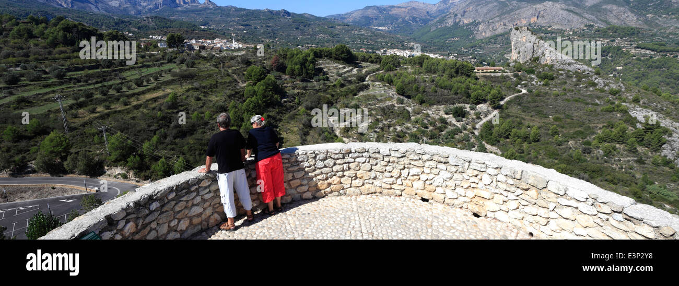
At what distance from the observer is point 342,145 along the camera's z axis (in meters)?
4.96

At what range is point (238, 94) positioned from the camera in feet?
125

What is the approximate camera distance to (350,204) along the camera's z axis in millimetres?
4656

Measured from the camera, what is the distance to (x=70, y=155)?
79.9 feet

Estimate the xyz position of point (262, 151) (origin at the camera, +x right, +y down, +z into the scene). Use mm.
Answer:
(-1159, 130, 4070)

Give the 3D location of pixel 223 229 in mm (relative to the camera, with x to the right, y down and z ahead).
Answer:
(-1699, 1269, 3973)

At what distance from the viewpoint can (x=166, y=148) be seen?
25.9 m

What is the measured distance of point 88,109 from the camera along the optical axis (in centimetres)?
3031

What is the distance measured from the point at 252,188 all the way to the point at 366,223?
6.20 ft

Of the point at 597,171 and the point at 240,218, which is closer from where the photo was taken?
the point at 240,218

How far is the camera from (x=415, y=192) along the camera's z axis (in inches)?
190

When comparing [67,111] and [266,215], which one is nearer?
[266,215]

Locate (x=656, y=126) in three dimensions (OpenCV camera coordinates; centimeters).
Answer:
(3156, -164, 2695)

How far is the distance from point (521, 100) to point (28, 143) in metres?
57.0

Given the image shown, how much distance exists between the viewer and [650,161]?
23453 mm

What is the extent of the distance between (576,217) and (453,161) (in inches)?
64.9

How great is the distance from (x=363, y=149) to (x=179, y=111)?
33385 millimetres

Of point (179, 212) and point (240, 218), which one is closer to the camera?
point (179, 212)

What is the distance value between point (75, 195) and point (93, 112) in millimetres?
13128

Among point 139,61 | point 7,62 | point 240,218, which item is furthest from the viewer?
point 139,61

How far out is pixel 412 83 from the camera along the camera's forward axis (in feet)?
143

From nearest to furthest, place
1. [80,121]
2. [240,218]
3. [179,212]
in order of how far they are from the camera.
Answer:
1. [179,212]
2. [240,218]
3. [80,121]

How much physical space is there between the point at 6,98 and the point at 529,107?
63.0 metres
